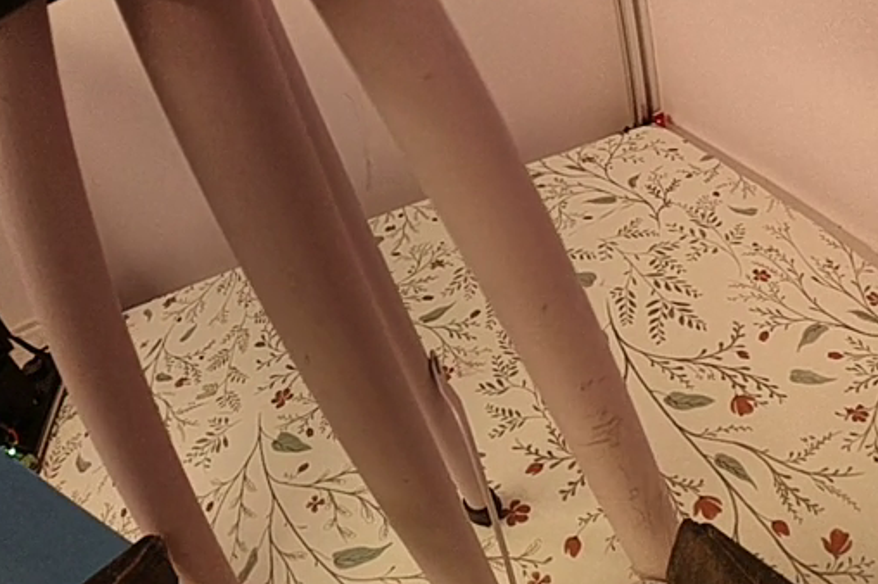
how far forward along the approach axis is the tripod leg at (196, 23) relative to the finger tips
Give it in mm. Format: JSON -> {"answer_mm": 6}
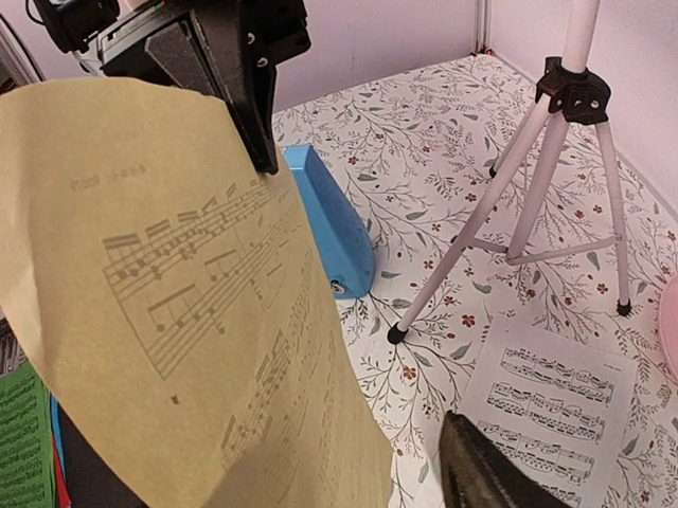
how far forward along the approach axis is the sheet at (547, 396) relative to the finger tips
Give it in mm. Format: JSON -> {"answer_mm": 176}
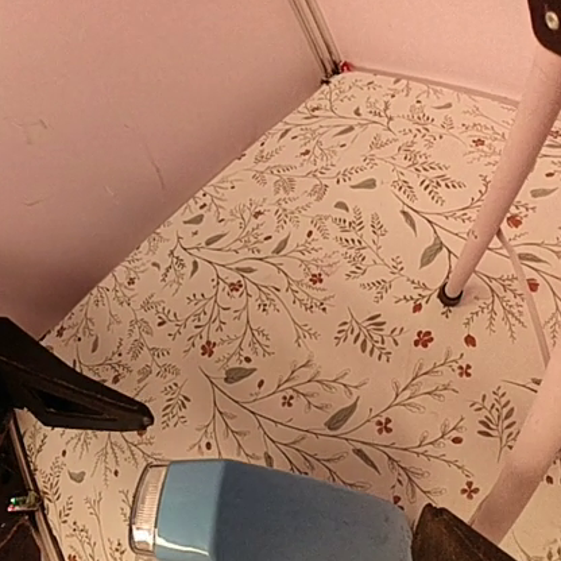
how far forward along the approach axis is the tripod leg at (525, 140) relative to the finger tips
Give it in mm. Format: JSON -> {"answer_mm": 77}
